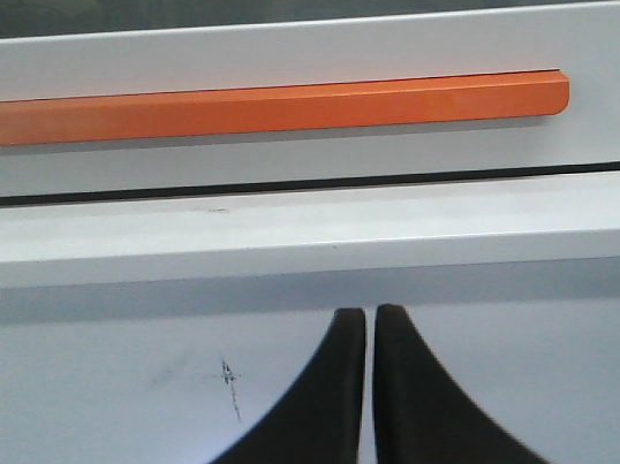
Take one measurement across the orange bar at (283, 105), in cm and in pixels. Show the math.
True size ≈ 3.0 cm
Endpoints: (283, 86), (285, 131)
Size in the image = sqrt((285 - 283)^2 + (131 - 86)^2) = 45 px
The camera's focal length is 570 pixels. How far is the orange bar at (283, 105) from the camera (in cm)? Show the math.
Distance from the camera = focal length * true size / size in the image = 570 * 3.0 / 45 = 38.0 cm
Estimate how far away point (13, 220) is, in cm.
37.2
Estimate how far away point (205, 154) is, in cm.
38.2
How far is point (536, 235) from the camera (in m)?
0.340
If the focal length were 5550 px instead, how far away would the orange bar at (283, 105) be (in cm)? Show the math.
Distance from the camera = focal length * true size / size in the image = 5550 * 3.0 / 45 = 370.0 cm
